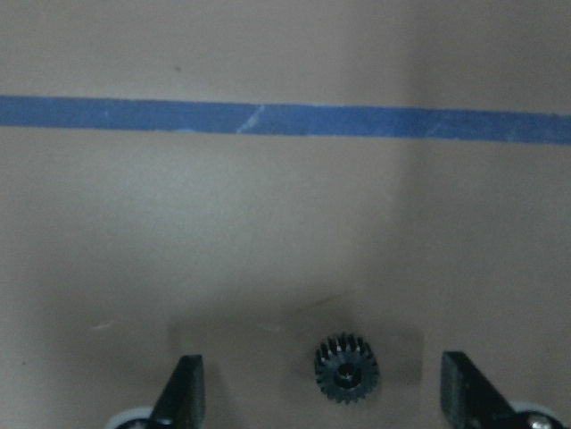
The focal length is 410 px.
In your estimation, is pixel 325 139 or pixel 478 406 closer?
pixel 478 406

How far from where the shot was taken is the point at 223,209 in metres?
0.143

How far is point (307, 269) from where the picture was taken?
146 millimetres

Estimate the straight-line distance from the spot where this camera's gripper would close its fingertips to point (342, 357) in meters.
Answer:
0.019

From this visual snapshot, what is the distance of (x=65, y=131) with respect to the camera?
0.139 m

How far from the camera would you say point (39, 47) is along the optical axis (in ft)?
0.441

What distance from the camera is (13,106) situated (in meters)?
0.137

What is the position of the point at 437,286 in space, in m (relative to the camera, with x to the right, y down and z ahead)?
(0.053, 0.025, 0.148)

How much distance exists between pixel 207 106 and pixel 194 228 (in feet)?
0.136

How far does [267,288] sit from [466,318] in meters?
0.073

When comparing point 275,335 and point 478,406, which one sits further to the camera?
point 275,335

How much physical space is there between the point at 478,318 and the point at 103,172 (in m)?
0.142

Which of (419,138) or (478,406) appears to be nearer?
(478,406)

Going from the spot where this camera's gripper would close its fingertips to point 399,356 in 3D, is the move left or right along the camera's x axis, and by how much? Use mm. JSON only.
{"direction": "right", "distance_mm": 28}

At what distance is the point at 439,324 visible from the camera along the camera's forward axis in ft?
0.491

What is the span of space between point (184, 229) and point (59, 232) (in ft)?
0.143

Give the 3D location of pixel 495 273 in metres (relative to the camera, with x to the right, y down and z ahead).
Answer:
(0.074, 0.020, 0.147)

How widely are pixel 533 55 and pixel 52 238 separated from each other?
6.85 inches

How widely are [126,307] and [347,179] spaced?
0.091 meters

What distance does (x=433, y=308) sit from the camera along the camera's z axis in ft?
0.488

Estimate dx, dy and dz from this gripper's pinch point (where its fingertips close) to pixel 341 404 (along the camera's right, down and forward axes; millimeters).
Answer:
(8, 13, -5)

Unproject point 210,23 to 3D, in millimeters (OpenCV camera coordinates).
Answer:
(-25, -62, 133)

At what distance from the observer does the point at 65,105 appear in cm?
13.7

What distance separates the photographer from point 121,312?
149 mm
